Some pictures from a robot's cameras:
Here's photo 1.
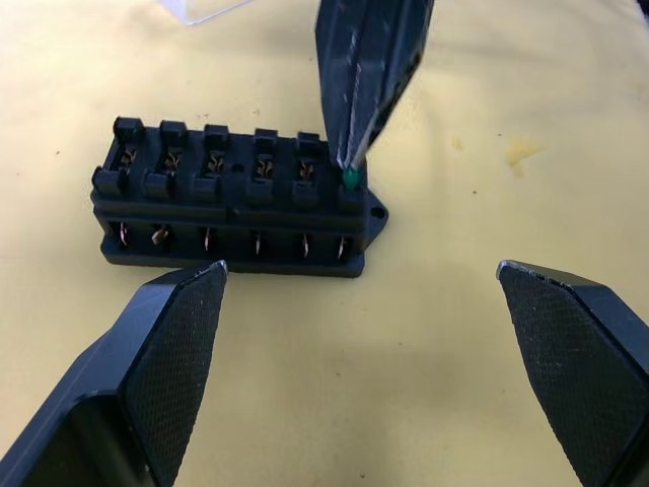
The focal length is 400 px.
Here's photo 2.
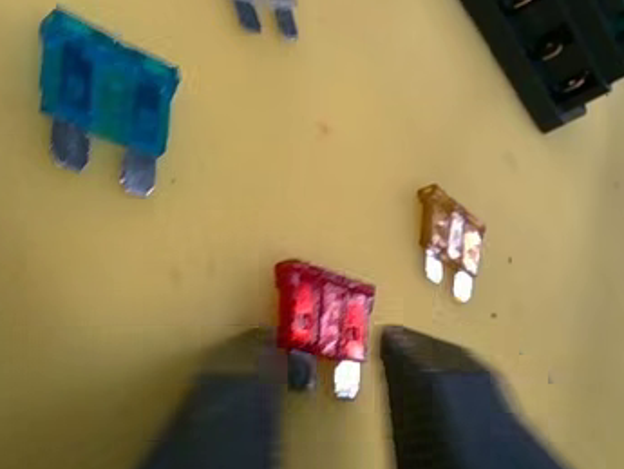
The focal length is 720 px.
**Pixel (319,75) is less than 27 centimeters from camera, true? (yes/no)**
yes

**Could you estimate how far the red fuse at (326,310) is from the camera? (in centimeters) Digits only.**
10.9

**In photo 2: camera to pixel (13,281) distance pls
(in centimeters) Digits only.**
7.8

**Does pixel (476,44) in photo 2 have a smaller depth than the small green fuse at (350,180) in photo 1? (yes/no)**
no

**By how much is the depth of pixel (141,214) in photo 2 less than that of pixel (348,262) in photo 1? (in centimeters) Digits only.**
4.5

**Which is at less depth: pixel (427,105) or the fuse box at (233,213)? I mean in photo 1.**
fuse box at (233,213)

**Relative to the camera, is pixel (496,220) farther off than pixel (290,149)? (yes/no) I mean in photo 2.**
yes

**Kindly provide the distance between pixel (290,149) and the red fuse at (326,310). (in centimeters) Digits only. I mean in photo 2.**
3.1

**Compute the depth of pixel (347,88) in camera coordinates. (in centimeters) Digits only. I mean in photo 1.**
11.2

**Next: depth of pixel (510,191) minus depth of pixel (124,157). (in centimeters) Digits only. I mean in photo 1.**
3.2

